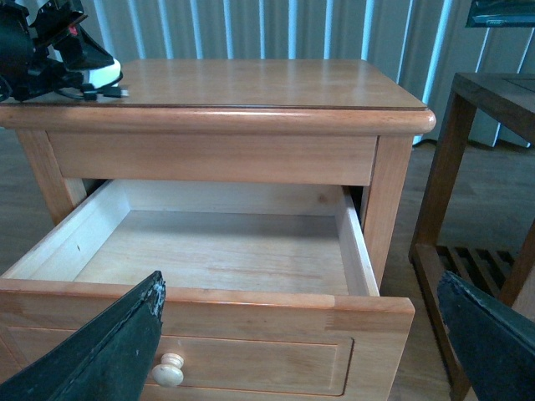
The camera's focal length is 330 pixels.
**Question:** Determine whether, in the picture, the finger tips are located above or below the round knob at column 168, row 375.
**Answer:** above

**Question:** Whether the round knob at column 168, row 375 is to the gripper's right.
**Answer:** no

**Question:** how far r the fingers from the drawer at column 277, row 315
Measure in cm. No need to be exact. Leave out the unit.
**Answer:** 16

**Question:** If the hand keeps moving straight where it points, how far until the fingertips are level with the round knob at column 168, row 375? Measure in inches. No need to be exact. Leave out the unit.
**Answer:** 3

